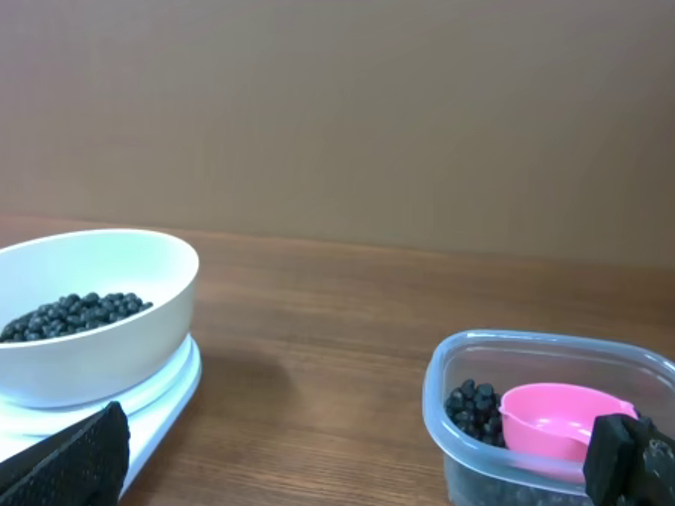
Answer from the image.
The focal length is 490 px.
Looking through the camera, pixel (32, 29) is about 62.4 centimetres away.
Pixel (229, 231) appears at a camera distance of 67.8 centimetres.
Looking through the camera, pixel (615, 24) is about 48.1 centimetres away.
The camera's distance to pixel (659, 155) comes out to 52.1 centimetres.
